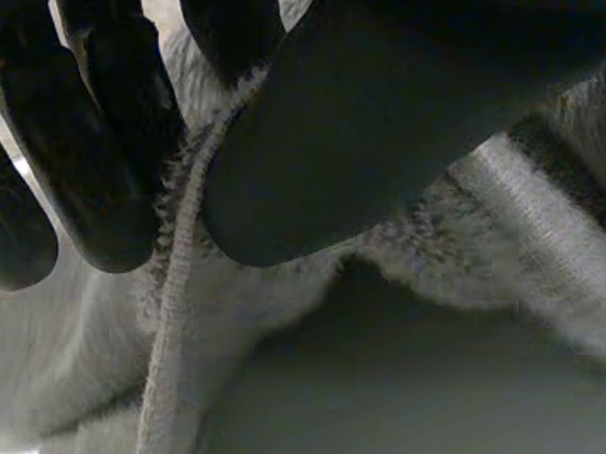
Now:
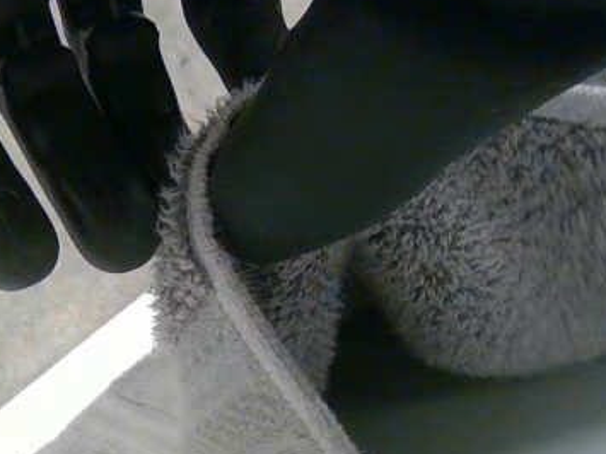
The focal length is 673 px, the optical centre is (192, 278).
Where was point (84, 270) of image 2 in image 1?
out of view
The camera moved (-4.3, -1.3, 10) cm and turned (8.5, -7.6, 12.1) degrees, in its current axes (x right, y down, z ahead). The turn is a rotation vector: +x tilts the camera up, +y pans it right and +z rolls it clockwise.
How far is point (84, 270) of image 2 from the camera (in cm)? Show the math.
In image 1: out of view, so can't triangulate
Depth by eye ≈ 67.3 cm
